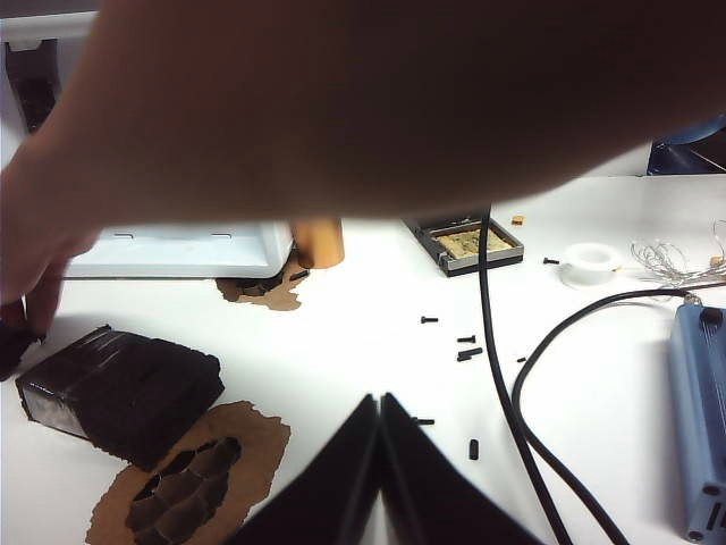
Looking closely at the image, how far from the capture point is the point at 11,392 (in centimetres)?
35.2

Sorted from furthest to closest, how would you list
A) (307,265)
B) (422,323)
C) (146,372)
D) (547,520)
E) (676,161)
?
(676,161), (307,265), (422,323), (146,372), (547,520)

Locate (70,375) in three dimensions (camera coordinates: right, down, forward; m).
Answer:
(-0.180, 0.063, 0.312)

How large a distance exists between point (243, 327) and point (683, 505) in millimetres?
302

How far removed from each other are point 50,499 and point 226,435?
9.5cm

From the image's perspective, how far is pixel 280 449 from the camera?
0.29 metres

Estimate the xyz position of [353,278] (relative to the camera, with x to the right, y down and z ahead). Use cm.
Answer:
(-1.4, 0.7, 45.7)

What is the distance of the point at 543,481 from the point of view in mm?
267

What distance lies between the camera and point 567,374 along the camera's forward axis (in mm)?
336

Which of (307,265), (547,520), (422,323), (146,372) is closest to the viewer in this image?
(547,520)

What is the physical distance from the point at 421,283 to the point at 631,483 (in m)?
0.22

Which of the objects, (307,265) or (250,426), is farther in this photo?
(307,265)

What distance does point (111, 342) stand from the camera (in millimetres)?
338

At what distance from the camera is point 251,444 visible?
0.30 metres

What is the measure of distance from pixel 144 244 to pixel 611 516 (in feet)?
1.45

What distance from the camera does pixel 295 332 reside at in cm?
39.4

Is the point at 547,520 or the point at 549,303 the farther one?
the point at 549,303

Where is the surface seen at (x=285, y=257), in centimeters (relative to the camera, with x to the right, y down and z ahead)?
(-7.5, -1.2, 45.8)

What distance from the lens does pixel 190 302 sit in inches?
17.34

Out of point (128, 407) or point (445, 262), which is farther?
point (445, 262)

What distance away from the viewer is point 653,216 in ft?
1.74

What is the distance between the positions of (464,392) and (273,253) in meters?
0.21

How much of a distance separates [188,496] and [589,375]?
0.25m
